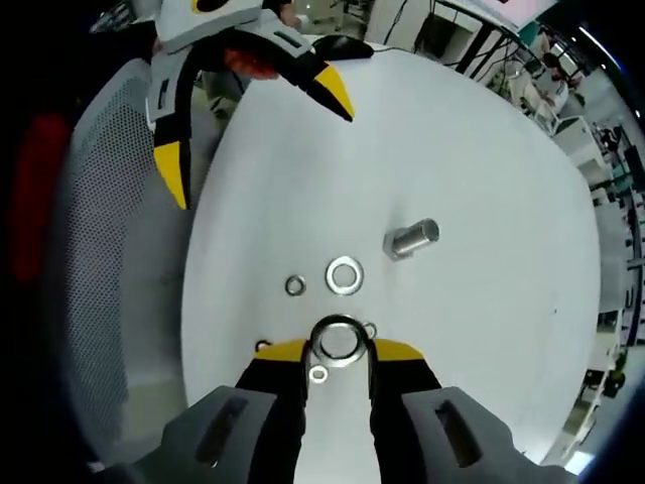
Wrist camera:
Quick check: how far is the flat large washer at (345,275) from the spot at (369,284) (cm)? 2.5
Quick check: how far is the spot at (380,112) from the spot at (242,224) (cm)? 21.8
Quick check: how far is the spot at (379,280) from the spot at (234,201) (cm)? 16.6
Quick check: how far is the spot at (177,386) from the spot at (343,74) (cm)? 47.7
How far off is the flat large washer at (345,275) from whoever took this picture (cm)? 19.9
